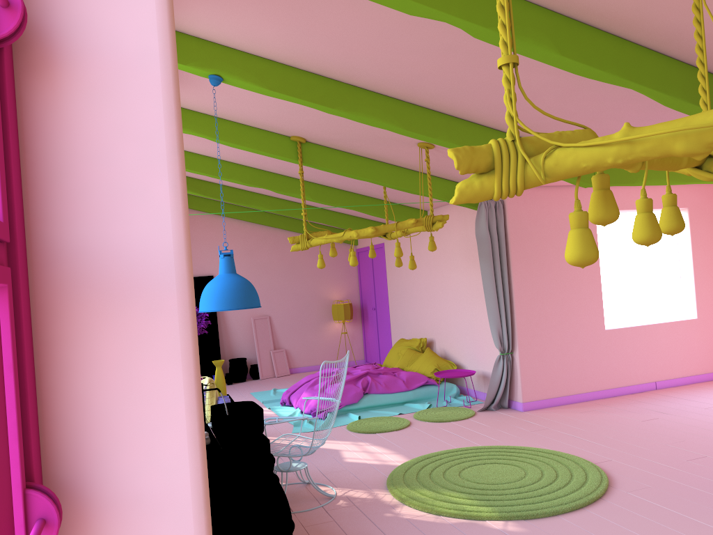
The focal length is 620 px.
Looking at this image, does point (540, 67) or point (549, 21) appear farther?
point (540, 67)

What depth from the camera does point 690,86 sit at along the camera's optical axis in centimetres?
426

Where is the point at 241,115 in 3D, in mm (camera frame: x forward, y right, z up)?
(6992, -1297, 1803)

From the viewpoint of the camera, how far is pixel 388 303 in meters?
12.2

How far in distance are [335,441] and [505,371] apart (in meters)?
2.45

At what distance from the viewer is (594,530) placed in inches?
169

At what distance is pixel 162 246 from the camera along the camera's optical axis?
0.82 meters

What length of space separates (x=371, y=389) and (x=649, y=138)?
7582 millimetres

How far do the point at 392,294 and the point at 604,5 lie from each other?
27.8 ft

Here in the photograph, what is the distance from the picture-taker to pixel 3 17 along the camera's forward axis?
0.69m

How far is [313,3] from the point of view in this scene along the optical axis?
4.32 metres

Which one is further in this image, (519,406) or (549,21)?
(519,406)

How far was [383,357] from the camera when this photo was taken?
41.6 ft

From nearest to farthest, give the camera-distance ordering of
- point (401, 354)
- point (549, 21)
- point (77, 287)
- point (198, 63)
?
1. point (77, 287)
2. point (549, 21)
3. point (198, 63)
4. point (401, 354)

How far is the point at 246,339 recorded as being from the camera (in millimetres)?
12884

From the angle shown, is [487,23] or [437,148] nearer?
[487,23]

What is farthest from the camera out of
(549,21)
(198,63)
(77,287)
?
(198,63)

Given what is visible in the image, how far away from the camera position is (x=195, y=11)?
4.73 m

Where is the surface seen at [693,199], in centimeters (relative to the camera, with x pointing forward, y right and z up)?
(911, 498, 111)

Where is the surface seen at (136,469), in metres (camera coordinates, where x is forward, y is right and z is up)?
(0.80, -0.29, -0.25)

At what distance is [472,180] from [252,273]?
36.9 ft

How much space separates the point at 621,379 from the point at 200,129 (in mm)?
6461

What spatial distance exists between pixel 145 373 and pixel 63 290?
147 mm
